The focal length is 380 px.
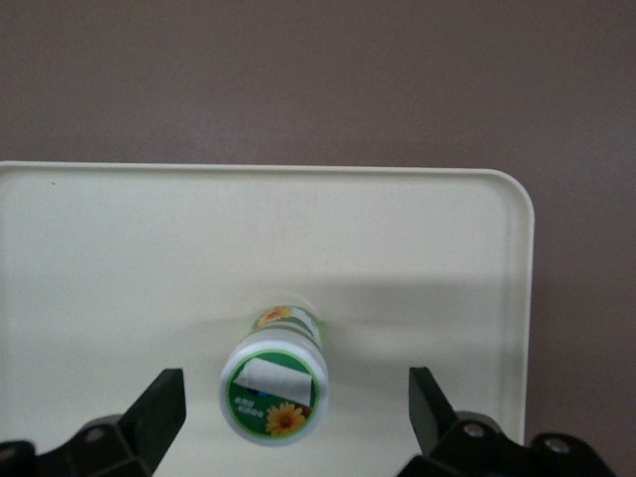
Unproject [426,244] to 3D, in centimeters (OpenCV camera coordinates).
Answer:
(7.3, 0.4, 27.0)

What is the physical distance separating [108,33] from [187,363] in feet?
0.775

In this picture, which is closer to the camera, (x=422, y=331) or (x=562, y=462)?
(x=562, y=462)

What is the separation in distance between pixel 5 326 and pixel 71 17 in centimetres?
22.0

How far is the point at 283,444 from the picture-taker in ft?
0.608

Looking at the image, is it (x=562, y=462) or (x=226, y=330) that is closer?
(x=562, y=462)

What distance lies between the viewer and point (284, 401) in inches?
7.27

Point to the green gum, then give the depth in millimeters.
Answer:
(275,383), 184 millimeters

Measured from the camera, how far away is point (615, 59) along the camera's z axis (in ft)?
0.876

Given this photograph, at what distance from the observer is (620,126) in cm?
26.9

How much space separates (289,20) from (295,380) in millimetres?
233

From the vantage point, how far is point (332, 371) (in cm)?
27.3

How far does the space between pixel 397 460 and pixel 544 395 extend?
4.61 inches

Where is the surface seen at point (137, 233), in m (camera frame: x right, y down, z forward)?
(-0.129, -0.004, 0.266)

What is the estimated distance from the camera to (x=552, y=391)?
0.910 ft

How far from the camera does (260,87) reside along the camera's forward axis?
0.264 m

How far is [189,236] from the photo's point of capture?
0.876 ft
